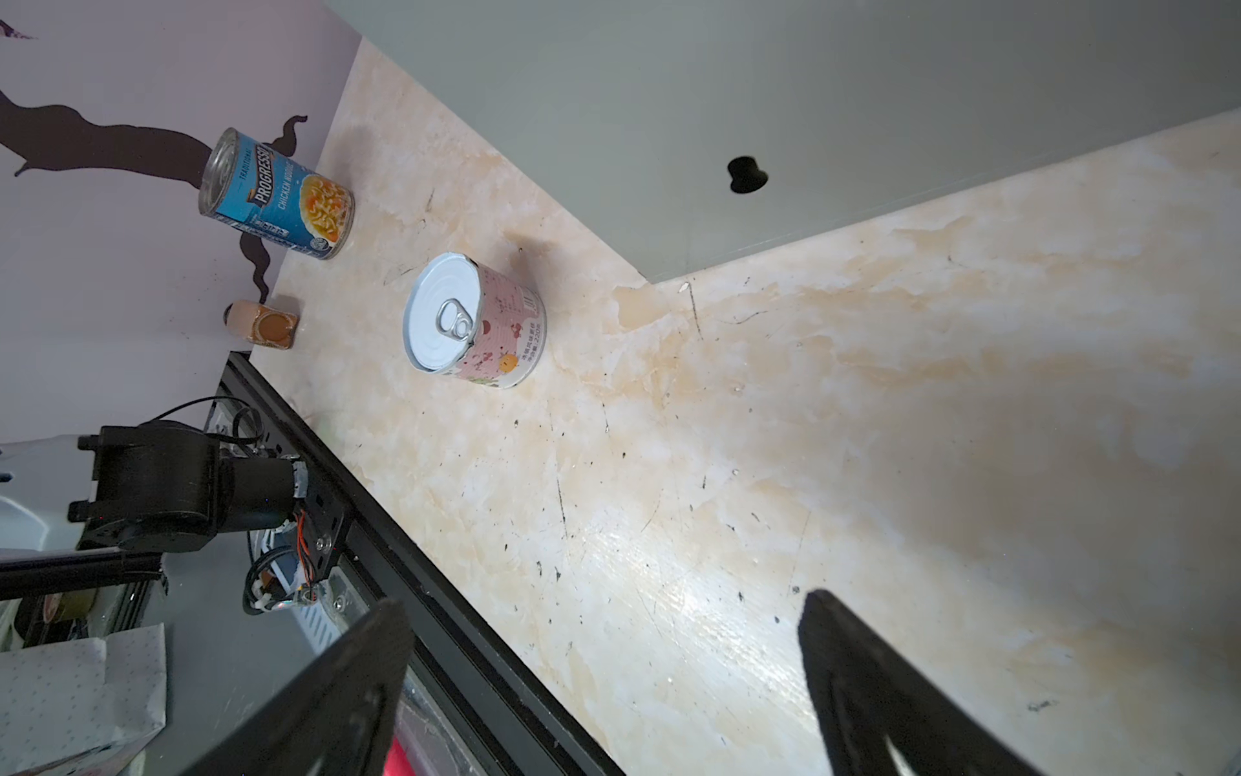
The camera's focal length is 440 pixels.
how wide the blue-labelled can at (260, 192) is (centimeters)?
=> Approx. 7.9cm.
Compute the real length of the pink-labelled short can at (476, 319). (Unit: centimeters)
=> Approx. 9.4cm.
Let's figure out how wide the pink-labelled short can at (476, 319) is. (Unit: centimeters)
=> Approx. 6.6cm.
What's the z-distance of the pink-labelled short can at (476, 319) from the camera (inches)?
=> Approx. 10.1in.
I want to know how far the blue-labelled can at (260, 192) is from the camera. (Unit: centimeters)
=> Approx. 42.2cm.
